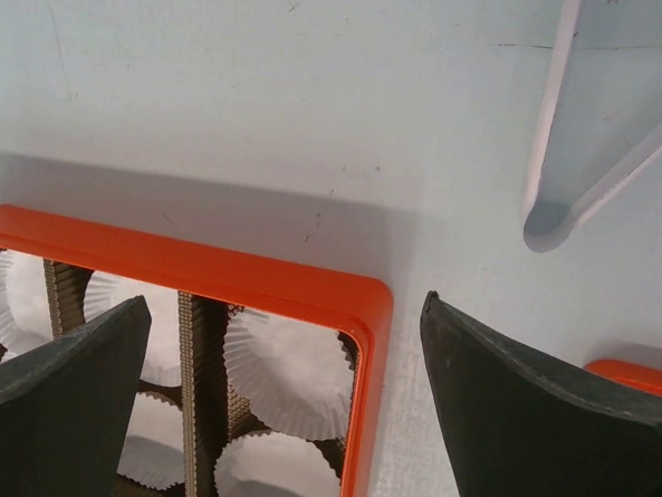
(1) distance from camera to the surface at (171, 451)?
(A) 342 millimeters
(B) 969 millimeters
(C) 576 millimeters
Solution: A
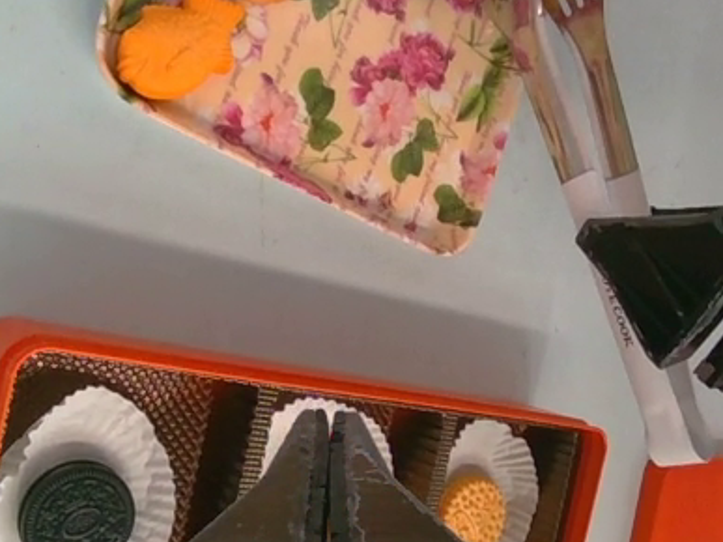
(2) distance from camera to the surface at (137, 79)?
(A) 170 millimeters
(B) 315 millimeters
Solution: B
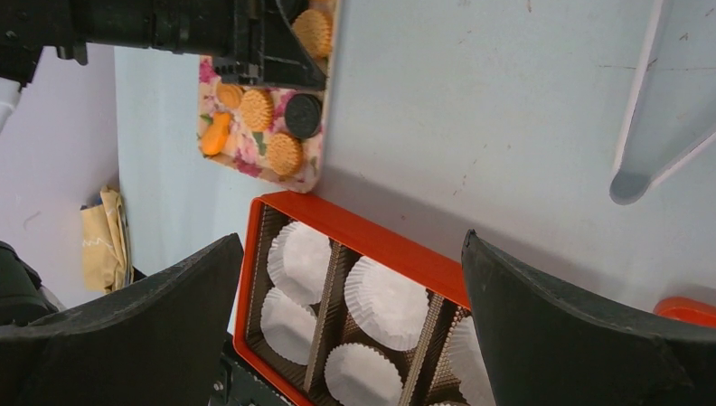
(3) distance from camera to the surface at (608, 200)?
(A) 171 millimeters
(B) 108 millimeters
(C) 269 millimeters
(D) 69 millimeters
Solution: C
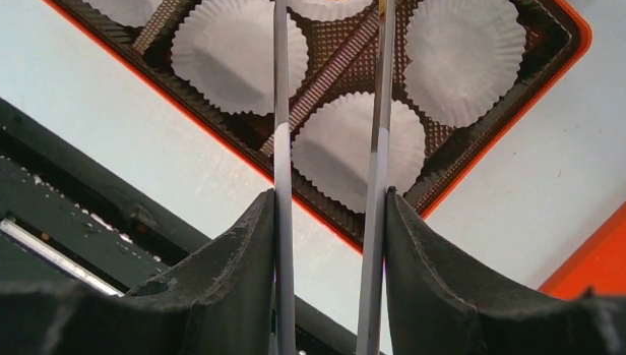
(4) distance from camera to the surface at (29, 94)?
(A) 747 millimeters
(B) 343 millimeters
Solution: B
